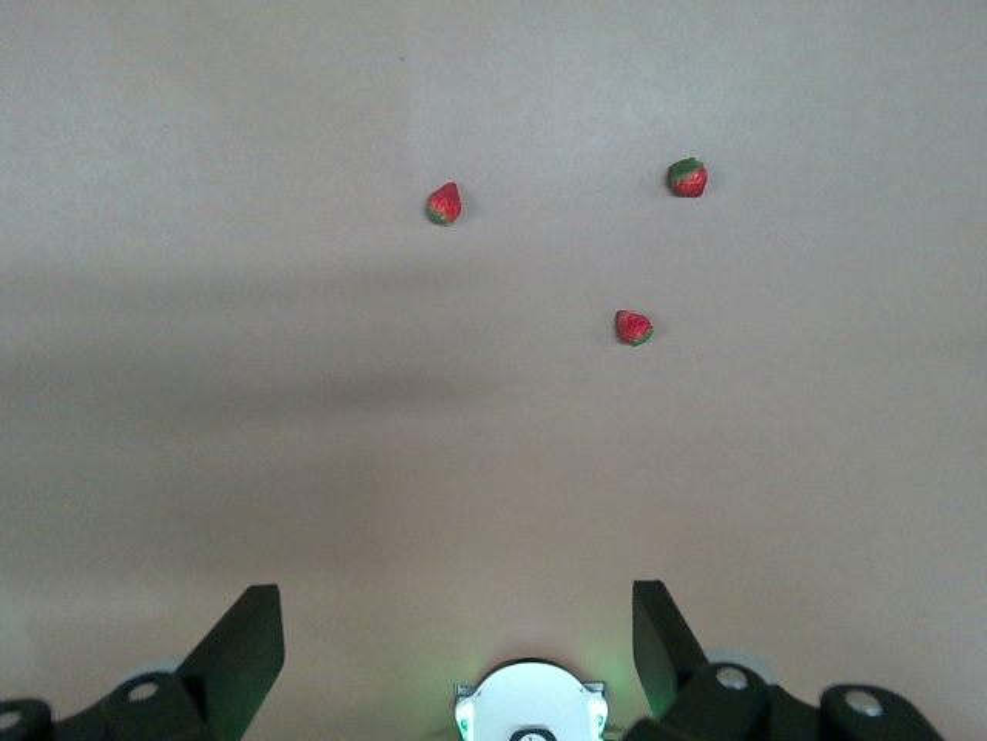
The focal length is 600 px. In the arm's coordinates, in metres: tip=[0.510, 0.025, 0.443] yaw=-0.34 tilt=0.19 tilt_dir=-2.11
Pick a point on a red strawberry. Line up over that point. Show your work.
Red strawberry: pixel (443, 207)
Where the gripper would land: (497, 299)
Error right in the picture ≈ -0.048 m
Error up in the picture ≈ 0.089 m
Picture right, in the arm's axes = (cos(yaw), sin(yaw)) = (cos(-0.34), sin(-0.34)) = (0.943, -0.333)
Picture up, in the arm's axes = (-sin(yaw), cos(yaw)) = (0.333, 0.943)
Move = error right × picture right + error up × picture up = -0.048 × (0.943, -0.333) + 0.089 × (0.333, 0.943) = (-0.016, 0.100) m
Target = tip + move = (0.510, 0.025) + (-0.016, 0.100) = (0.494, 0.125) m
Distance to move = √((-0.016)² + 0.100²) = 0.101 m
Already lined up (within 0.02 m)? 0.101 ≥ 0.02, so no
